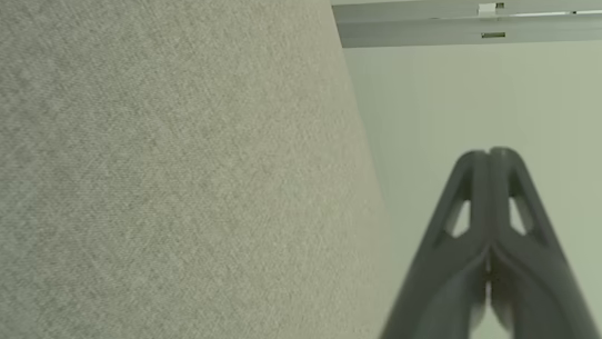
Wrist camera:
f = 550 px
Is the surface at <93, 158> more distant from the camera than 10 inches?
No.
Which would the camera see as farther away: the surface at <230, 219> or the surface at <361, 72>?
The surface at <361, 72>.
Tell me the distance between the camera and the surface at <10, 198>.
7.4 inches.
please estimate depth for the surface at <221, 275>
11.2 inches.
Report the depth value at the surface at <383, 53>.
30.2 inches.
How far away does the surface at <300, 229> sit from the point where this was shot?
14.4 inches.
